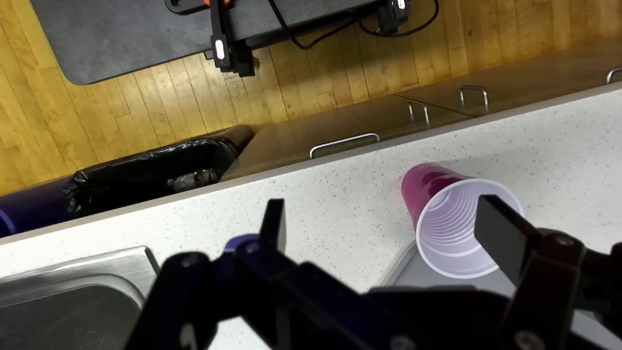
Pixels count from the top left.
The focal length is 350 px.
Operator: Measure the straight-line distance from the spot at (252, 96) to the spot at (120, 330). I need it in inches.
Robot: 35.8 inches.
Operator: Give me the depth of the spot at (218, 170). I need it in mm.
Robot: 771 millimeters.
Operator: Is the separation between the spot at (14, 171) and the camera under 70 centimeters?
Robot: No.
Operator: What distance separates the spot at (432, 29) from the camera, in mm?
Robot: 1169 millimeters.
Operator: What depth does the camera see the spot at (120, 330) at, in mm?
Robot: 463 millimeters.
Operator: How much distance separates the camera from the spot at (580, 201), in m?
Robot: 0.422 meters.
